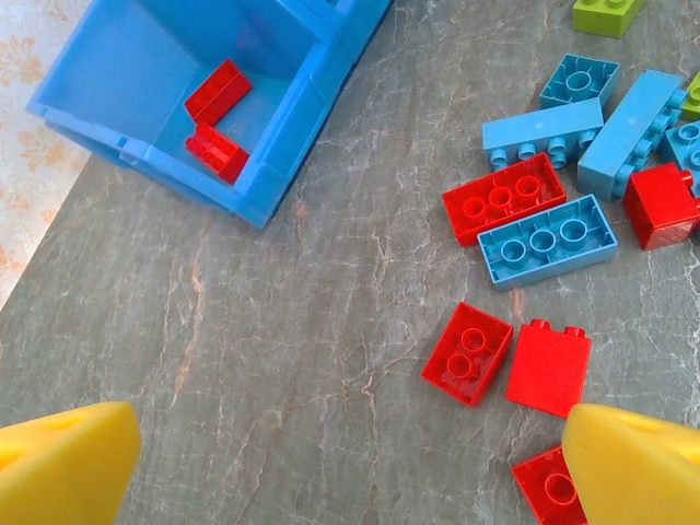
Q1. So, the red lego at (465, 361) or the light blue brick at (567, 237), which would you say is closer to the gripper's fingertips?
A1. The red lego.

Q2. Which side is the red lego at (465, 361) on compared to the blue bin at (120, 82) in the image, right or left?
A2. Right.

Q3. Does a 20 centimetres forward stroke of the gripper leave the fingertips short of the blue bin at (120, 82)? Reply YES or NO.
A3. YES.

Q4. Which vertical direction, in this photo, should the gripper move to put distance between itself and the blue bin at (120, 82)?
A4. Down.

